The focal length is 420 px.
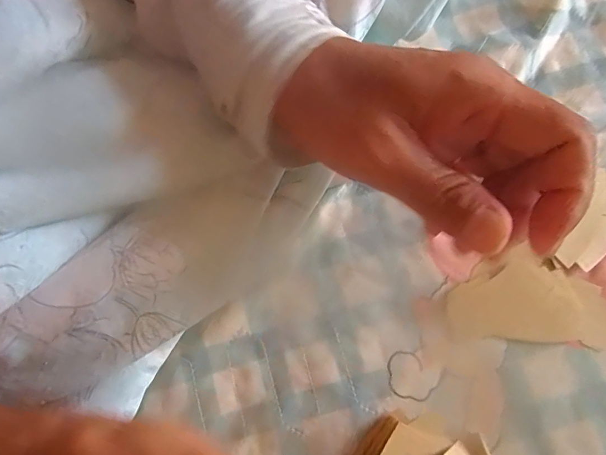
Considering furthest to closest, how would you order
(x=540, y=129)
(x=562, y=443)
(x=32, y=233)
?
(x=562, y=443) > (x=32, y=233) > (x=540, y=129)

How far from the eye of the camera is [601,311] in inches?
9.16

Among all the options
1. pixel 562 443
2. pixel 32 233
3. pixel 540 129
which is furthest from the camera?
pixel 562 443

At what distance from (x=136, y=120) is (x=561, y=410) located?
0.27m

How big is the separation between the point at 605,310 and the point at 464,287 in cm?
7.7

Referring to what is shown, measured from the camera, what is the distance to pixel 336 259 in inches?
9.52

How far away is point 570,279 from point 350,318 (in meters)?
0.12

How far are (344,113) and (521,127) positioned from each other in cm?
6.1

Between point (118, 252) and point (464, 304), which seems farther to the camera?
point (464, 304)

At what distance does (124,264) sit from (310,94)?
0.11 meters

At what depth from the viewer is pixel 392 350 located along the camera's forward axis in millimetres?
227

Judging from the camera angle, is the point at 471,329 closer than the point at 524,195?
No

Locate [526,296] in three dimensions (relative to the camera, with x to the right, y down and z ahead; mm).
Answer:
(124, 38, 233)

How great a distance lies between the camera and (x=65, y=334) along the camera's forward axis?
0.635ft

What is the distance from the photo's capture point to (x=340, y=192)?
0.25m

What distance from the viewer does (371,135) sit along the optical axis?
0.15 meters

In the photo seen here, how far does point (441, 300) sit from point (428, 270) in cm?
1.8

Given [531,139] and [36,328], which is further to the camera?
[36,328]

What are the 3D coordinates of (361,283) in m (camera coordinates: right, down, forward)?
(0.034, 0.032, 0.238)

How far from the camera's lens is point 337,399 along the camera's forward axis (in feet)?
0.71

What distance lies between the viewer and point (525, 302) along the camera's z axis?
233 mm

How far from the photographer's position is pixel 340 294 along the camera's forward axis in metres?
0.24

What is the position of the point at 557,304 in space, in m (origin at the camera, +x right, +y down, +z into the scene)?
(0.140, 0.042, 0.232)
